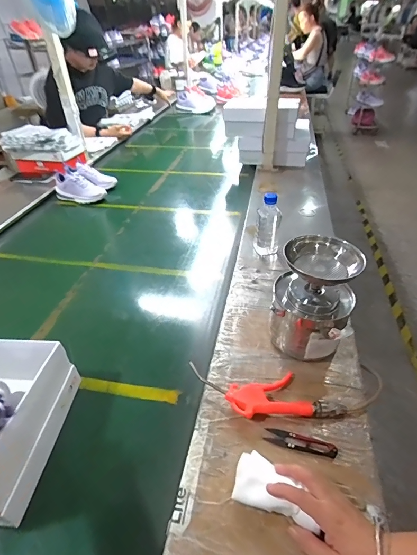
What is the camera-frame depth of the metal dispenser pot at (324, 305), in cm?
57.1
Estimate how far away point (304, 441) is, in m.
0.470
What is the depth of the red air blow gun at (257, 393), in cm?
52.6
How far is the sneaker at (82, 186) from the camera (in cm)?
121.8
